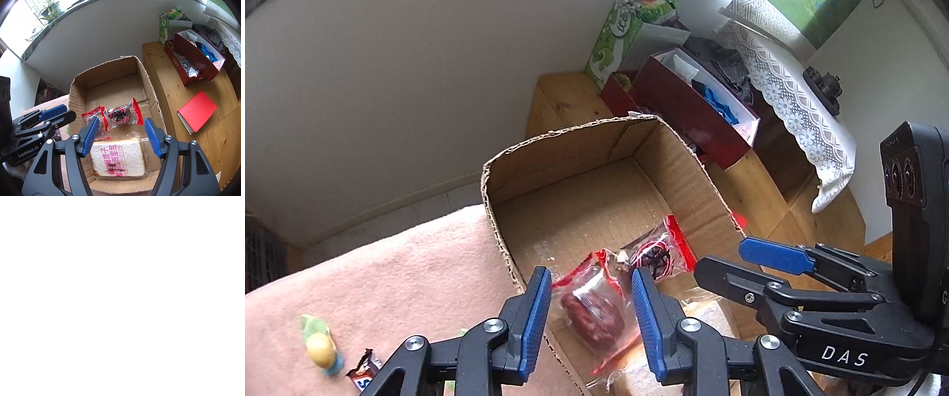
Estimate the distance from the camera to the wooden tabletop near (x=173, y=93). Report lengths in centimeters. 44.4 centimetres.
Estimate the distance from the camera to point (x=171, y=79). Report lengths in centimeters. 47.5 centimetres.
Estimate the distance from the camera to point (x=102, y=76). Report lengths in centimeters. 23.0 centimetres.
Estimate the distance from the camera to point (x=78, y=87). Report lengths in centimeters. 22.6 centimetres.
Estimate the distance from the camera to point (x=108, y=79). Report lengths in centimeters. 24.5 centimetres.
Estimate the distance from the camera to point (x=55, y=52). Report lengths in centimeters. 51.6 centimetres.
